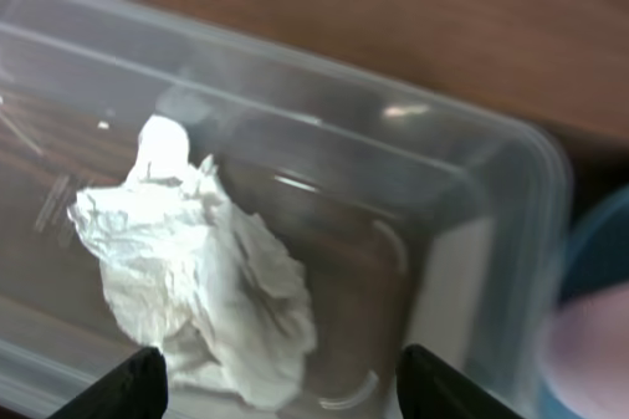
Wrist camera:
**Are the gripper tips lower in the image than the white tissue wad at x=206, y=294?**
yes

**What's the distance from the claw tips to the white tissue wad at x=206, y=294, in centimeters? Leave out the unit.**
9.0

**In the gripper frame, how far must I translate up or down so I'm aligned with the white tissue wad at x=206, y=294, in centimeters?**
3.5 down

